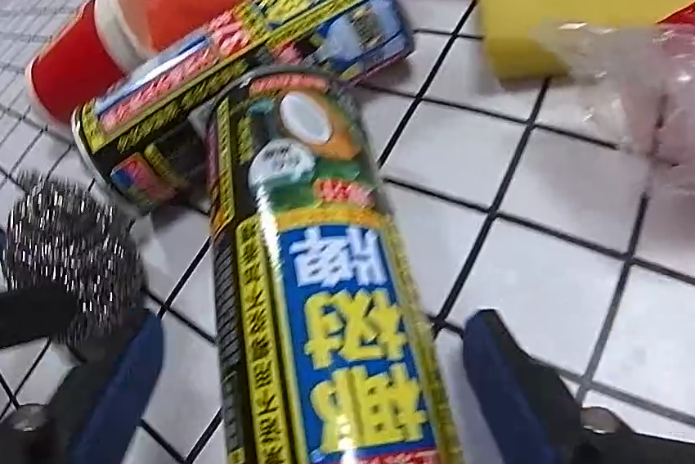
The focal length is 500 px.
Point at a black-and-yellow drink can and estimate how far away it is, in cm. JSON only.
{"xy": [323, 317], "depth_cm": 9.1}
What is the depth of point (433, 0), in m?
0.22
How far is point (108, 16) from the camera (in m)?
0.21
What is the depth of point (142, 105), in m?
0.17
